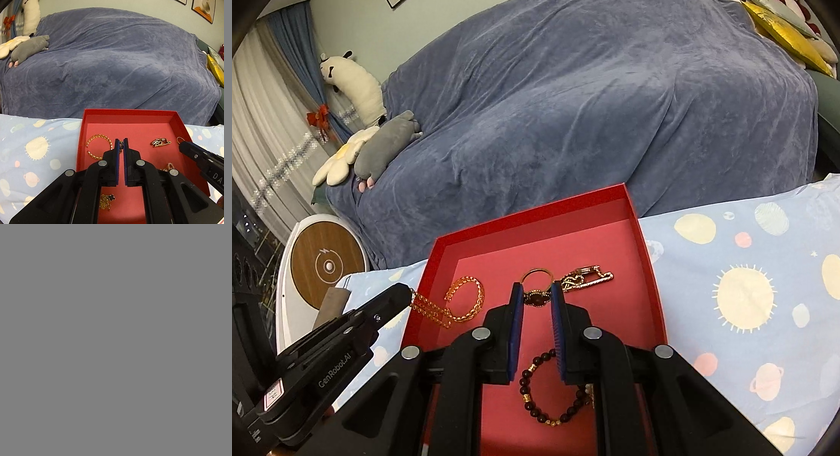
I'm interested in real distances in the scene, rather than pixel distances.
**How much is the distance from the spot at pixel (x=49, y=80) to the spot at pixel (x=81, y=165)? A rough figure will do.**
about 63 cm

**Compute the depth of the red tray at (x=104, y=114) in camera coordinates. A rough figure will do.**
about 25 cm

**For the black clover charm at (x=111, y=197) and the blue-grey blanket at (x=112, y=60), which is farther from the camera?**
the blue-grey blanket

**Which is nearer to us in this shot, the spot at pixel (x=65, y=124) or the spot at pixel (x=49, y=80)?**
the spot at pixel (x=65, y=124)

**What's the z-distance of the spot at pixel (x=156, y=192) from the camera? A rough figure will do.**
about 5 cm

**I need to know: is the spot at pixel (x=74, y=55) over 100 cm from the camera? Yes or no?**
no

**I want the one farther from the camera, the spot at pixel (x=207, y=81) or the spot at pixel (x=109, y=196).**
the spot at pixel (x=207, y=81)

